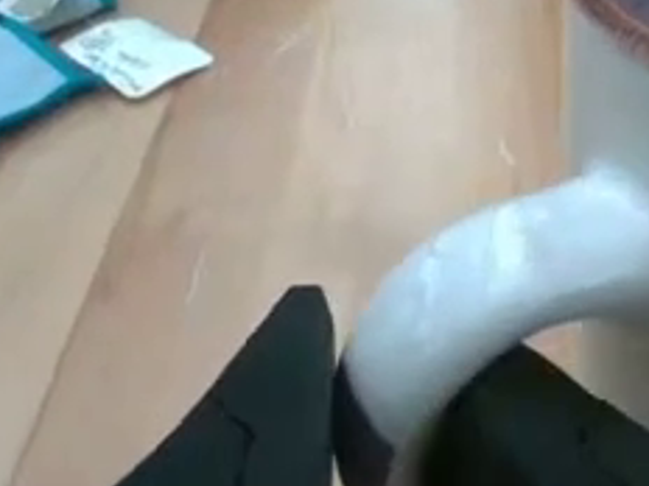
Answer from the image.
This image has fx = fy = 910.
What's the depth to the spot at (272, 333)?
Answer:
9.3 cm.
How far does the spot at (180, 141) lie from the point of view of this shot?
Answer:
Looks like 27.2 cm.
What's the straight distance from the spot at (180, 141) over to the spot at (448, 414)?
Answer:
The distance is about 20.0 cm.
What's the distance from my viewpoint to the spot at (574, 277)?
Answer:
About 8.3 cm from the camera.
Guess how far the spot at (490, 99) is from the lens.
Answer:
That's 26.5 cm.
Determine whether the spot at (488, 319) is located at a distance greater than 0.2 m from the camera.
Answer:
No.
